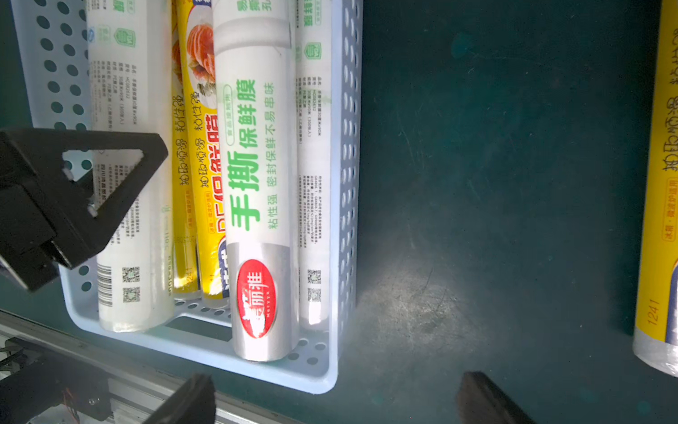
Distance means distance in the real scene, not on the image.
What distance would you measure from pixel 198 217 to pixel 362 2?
7.98 inches

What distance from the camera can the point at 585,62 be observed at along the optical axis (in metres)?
0.202

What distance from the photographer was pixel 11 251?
134 millimetres

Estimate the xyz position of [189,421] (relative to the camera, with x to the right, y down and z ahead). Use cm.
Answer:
(-4.0, 5.2, 7.8)

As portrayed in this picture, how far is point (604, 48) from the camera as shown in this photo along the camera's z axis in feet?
0.649

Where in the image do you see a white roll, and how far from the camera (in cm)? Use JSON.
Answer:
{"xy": [148, 231], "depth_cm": 21.4}

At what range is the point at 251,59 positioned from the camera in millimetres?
170

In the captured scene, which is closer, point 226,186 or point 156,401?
point 226,186

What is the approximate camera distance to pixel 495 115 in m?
0.220

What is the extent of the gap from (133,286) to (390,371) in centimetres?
22.3

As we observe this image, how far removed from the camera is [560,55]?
205mm

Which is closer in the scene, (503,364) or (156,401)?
(503,364)

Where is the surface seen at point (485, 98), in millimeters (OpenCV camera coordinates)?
(103, -74, 220)

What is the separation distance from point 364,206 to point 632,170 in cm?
17.7

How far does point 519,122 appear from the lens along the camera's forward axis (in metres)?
0.217

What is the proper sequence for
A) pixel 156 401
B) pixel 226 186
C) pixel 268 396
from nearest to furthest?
pixel 226 186 → pixel 268 396 → pixel 156 401

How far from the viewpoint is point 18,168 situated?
0.460 feet

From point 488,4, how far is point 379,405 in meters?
0.315
